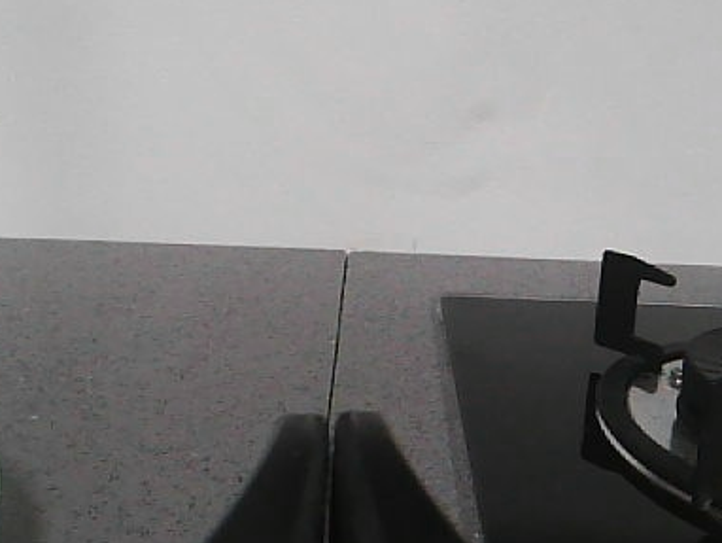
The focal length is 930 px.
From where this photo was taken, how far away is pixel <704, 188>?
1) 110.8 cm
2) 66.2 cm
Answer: 2)
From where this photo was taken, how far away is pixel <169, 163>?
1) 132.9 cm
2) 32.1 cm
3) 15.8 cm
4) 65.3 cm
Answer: 4)
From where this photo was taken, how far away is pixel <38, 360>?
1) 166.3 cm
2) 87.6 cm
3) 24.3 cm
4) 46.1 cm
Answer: 4)
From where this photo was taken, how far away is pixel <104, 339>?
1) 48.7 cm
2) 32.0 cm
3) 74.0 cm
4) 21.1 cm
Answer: 1)
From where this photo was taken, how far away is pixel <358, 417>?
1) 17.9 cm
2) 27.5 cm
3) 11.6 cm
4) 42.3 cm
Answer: 3)
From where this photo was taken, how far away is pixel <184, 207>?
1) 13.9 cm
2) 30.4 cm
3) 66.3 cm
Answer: 3)
